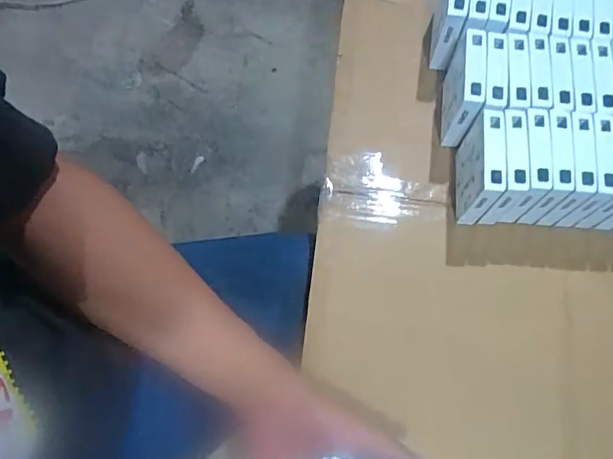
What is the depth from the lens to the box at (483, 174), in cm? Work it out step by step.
Edges: (480, 113), (480, 219)
Actual span across the line of sight ≈ 10.8 cm
Apparent span = 219 - 113 = 106 px
Focal length ≈ 480 px
Distance from the camera = focal length × actual span / apparent span = 480 × 10.8 / 106 = 48.9 cm
